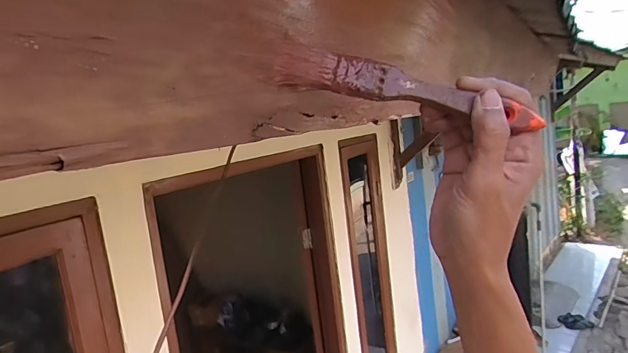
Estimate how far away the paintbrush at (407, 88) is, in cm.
25.6
